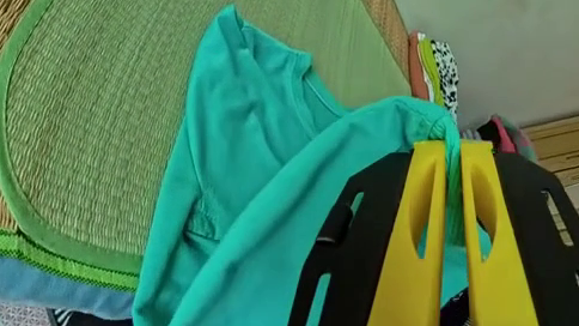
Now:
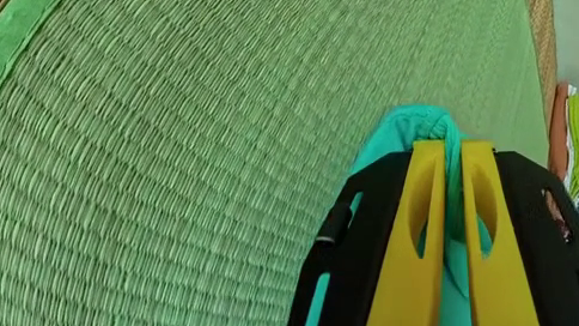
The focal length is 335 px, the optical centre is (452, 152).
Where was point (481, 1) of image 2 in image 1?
out of view
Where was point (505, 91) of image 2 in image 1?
[328, 26]
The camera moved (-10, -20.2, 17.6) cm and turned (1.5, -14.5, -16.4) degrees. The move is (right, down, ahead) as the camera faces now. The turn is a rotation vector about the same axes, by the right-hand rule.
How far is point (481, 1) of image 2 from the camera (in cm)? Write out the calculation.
Same point in image 1: out of view, so can't triangulate
Depth ≈ 42.9 cm
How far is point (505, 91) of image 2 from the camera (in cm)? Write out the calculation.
Same point in image 1: (328, 26)
Lens distortion: too large to triangulate
Depth ≈ 56.3 cm
